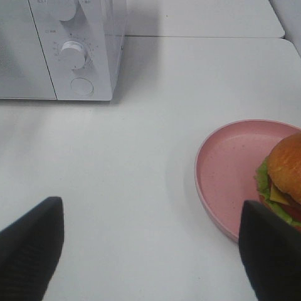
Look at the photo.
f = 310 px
**Question:** How far forward until the jaws are level with the pink plate at column 229, row 172?
**Answer:** About 280 mm.

**Question:** Lateral offset, tool tip to the pink plate at column 229, row 172?
**Answer:** Right by 108 mm.

